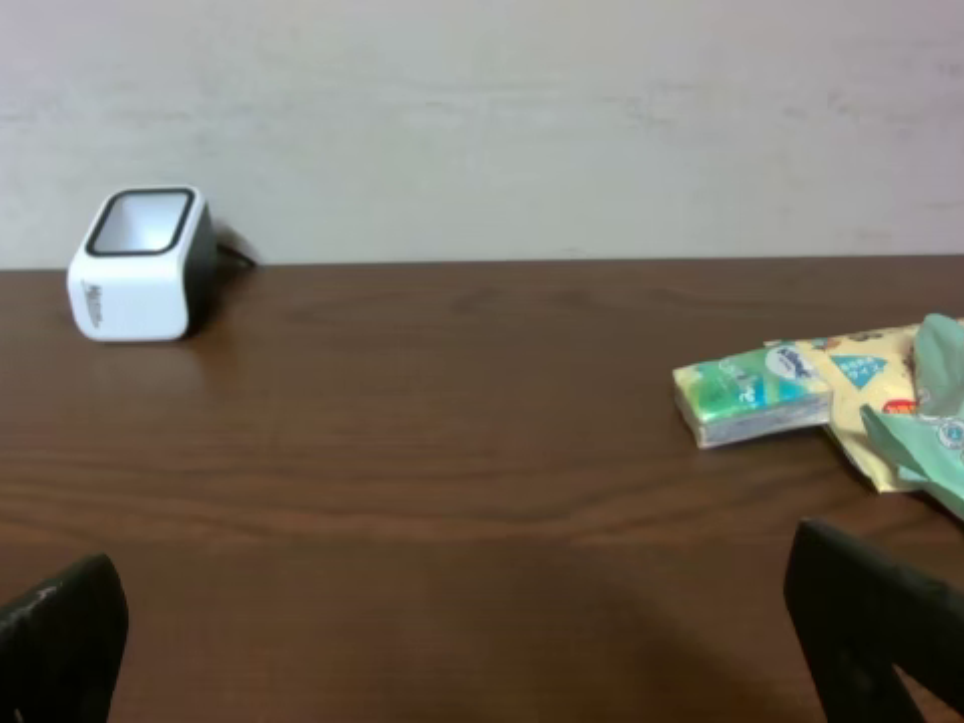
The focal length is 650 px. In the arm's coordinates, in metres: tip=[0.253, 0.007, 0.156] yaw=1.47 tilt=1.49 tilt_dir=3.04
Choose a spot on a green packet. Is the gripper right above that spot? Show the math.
Green packet: at (960, 448)
Where the gripper would land: below the image
Error right in the image ≈ 0.255 m
Error up in the image ≈ 0.192 m
Image right, in the arm's axes = (cos(yaw), sin(yaw)) = (cos(1.47), sin(1.47)) = (0.101, 0.995)
Image up, in the arm's axes = (-sin(yaw), cos(yaw)) = (-0.995, 0.101)
Move = error right · image right + error up · image up = 0.255 · (0.101, 0.995) + 0.192 · (-0.995, 0.101) = (-0.165, 0.273) m
Goal = tip + move = (0.253, 0.007) + (-0.165, 0.273) = (0.088, 0.280) m
Distance to move = √((-0.165)² + 0.273²) = 0.319 m
Lined up (within 0.02 m)? 0.319 ≥ 0.02, so no
